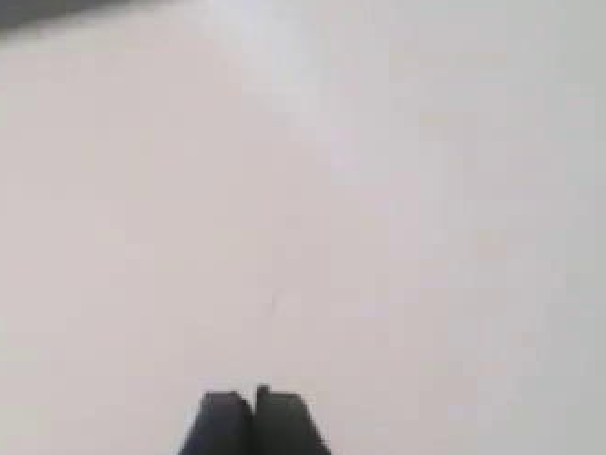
| the surface at (x=577, y=415) distance from viewpoint (millimeters) | 374 |
| the surface at (x=239, y=279) distance from viewpoint (millimeters) | 493 |
| the surface at (x=103, y=303) distance from viewpoint (millimeters) | 525 |
